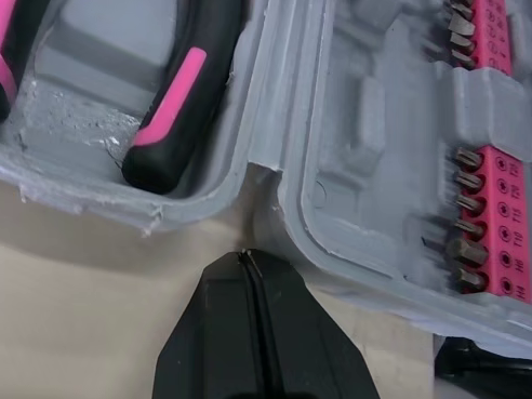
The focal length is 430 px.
[request] Before I do anything, I need to know how wide the pink bit strip is.
[reply] 22 millimeters.
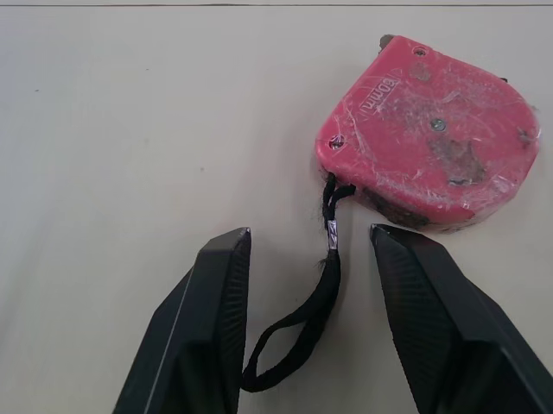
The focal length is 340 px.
[request] Before I do anything, I need to know how wide the red tape measure is.
[reply] 56 millimeters.
